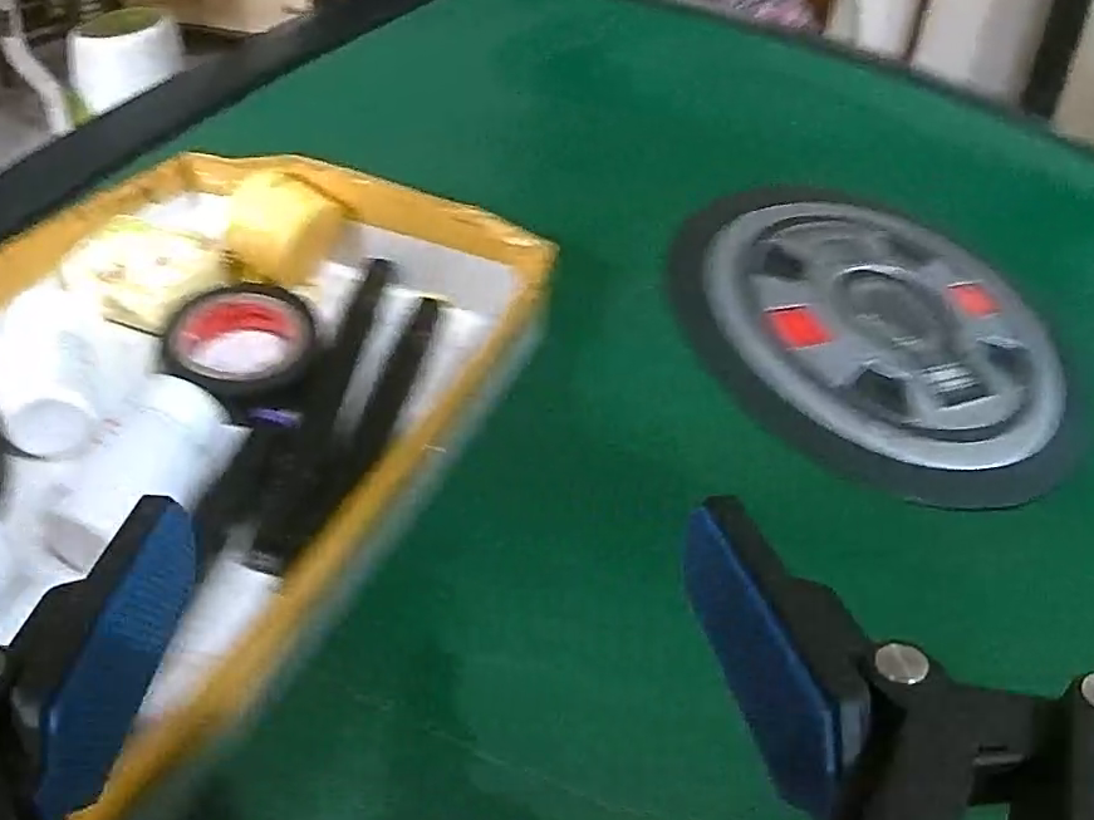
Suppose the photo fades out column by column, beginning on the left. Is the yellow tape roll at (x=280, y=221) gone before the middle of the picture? yes
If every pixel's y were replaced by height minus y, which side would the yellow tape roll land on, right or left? left
